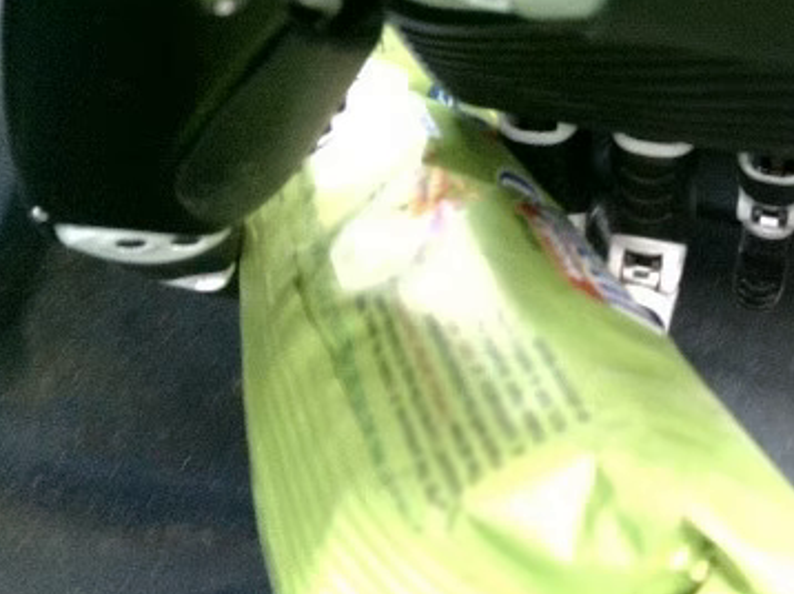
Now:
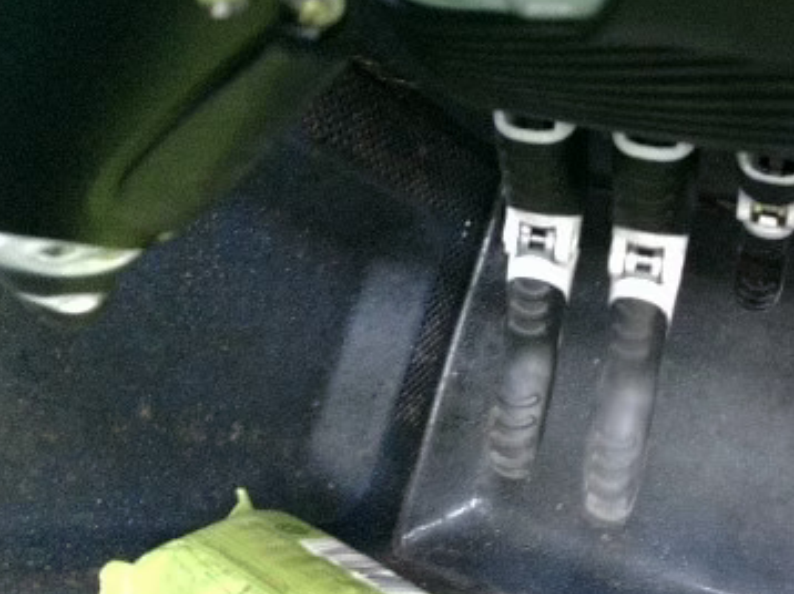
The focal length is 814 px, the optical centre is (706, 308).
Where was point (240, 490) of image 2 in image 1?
hidden
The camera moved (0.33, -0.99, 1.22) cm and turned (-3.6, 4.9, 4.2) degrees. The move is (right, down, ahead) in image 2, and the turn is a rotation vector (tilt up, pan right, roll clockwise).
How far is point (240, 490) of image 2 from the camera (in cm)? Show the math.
Same point in image 1: hidden, so can't triangulate
Depth by eye ≈ 26.1 cm
